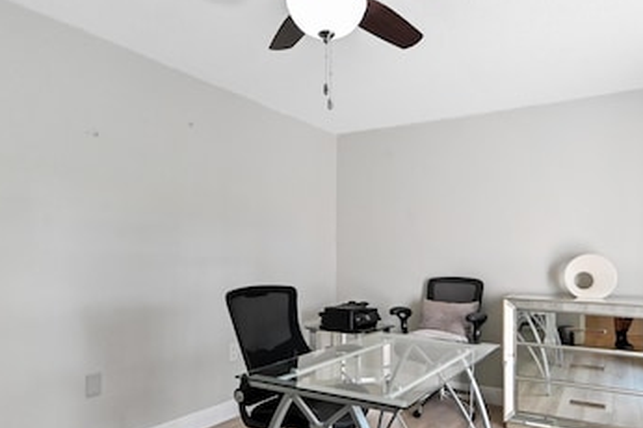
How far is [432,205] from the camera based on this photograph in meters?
4.12

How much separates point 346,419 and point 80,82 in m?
2.25

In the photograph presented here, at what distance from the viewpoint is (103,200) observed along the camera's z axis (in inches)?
108

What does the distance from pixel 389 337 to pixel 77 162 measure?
6.44 ft

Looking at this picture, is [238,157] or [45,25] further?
[238,157]

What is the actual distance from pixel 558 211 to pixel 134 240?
3.03 m

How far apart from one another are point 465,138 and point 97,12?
9.09 ft

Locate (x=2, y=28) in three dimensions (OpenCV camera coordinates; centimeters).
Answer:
(-149, -84, 245)

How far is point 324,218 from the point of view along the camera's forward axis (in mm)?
4503

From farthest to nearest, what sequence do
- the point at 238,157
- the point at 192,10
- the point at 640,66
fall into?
the point at 238,157, the point at 640,66, the point at 192,10

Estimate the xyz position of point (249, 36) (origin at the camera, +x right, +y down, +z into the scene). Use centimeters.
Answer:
(-37, -93, 272)

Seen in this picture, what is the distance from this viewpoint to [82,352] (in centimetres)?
256

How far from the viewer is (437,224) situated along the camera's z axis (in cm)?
407

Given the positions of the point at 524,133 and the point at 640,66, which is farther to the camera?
the point at 524,133

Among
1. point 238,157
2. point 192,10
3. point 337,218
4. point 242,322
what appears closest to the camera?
point 242,322

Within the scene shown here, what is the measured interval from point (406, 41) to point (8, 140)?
193cm

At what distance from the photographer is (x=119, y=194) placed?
9.29ft

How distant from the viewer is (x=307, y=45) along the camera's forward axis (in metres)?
2.82

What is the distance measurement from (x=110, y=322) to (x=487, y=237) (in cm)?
286

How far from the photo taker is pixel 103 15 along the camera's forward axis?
2.58 metres

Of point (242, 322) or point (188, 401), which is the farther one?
point (188, 401)

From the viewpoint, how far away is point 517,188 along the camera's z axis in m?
3.72

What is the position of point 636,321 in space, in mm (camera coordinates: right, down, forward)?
(2066, 705, 2839)
